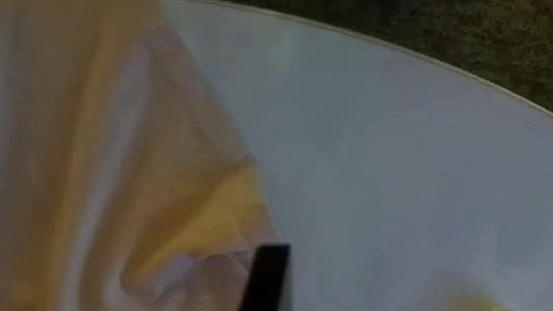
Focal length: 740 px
- the spot at pixel (x=390, y=243) depth from viewpoint (cm): 46
- the cloth at (x=15, y=153) camera distance (cm): 45
- depth reading for the spot at pixel (x=188, y=42) (cm): 44
- the spot at pixel (x=246, y=209) distance from viewpoint (cm): 45
